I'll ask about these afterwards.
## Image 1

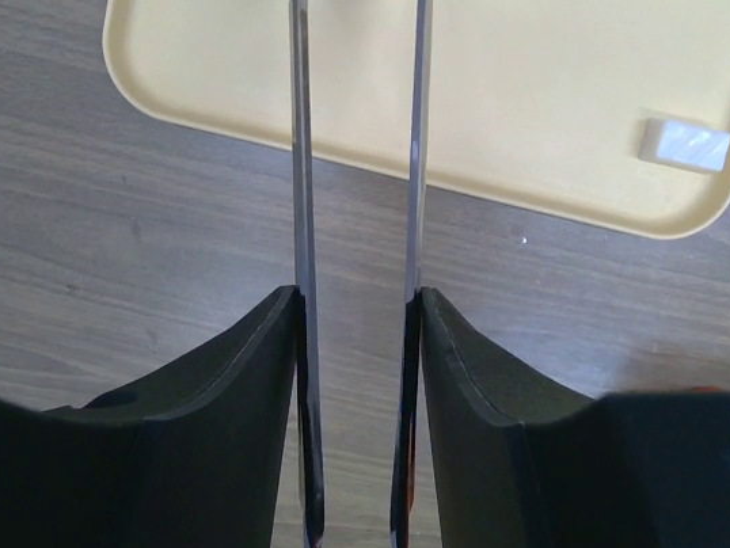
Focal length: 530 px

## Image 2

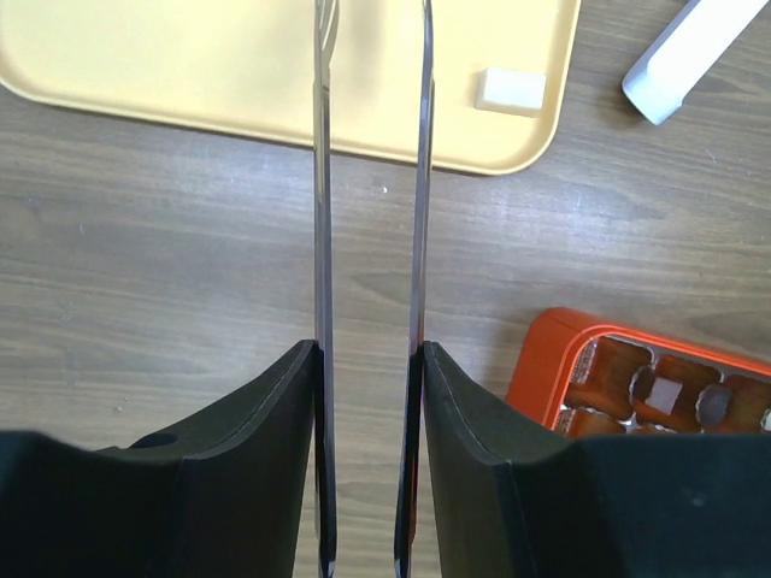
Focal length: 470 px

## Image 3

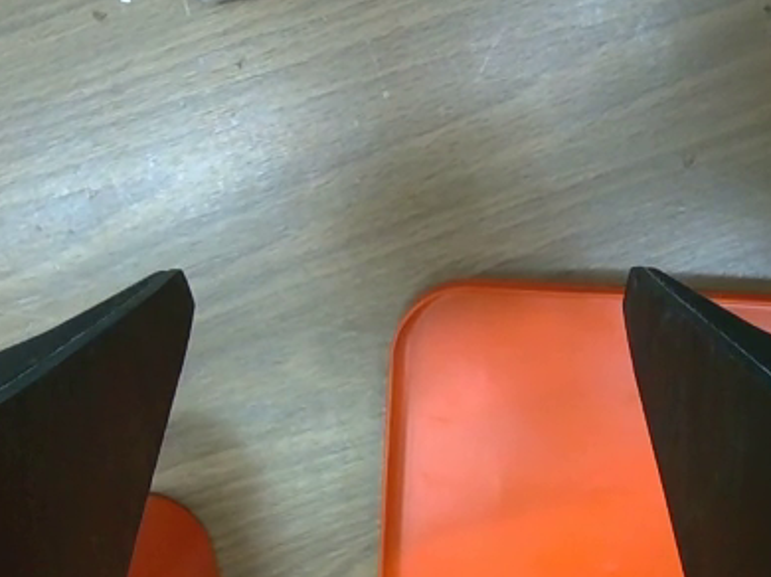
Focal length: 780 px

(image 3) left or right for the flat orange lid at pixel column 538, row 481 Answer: right
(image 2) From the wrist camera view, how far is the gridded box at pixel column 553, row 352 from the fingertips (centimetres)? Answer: 14.5 centimetres
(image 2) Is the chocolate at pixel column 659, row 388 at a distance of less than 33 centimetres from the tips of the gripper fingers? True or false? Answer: true
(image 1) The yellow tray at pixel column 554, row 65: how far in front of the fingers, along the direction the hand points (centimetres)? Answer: 14.5 centimetres
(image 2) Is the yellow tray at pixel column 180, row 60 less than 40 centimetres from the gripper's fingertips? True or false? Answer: true
